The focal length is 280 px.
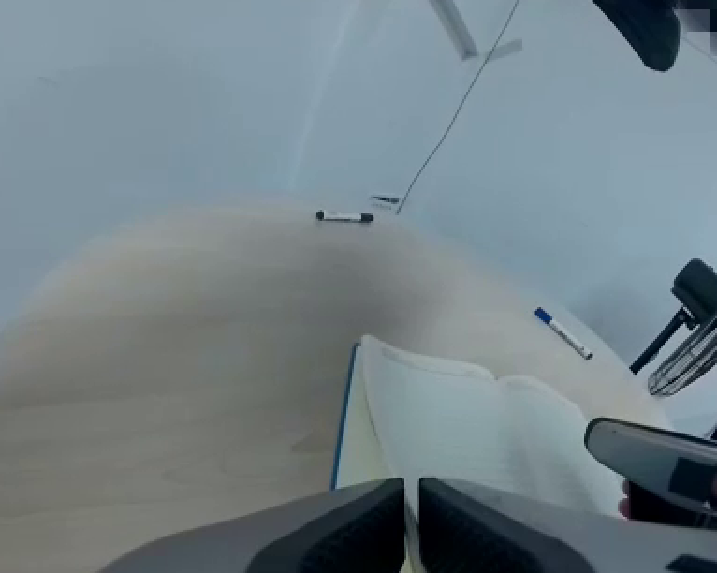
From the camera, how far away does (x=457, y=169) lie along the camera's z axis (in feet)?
4.432

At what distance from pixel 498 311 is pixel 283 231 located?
37.3cm

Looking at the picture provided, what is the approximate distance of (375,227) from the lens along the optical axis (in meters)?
0.606

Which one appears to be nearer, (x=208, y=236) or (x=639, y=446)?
(x=639, y=446)

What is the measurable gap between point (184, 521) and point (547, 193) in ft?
5.154

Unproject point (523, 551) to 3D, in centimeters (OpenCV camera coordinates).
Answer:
(3.5, 5.9, 3.9)

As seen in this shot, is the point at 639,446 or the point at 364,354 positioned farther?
the point at 364,354

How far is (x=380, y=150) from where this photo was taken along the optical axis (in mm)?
1175

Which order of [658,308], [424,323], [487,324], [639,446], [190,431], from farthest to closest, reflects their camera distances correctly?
[658,308]
[487,324]
[424,323]
[190,431]
[639,446]

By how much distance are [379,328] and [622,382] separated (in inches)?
21.05

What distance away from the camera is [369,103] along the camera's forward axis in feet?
3.254

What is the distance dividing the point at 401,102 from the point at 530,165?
2.204ft

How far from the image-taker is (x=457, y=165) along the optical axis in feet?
4.418

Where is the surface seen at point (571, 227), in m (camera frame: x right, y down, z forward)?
(1.020, -0.334, 1.155)

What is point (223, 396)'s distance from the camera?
175mm

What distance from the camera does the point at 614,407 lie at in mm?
303

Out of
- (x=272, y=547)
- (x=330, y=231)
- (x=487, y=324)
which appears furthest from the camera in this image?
(x=330, y=231)

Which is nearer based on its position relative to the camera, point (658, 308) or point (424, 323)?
point (424, 323)

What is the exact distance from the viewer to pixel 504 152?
1231 mm

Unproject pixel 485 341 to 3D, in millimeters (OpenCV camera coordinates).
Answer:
(165, 69, 337)

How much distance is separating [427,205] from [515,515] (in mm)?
1528

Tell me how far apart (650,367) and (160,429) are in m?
1.365

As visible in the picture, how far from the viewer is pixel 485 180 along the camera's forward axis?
1302 mm
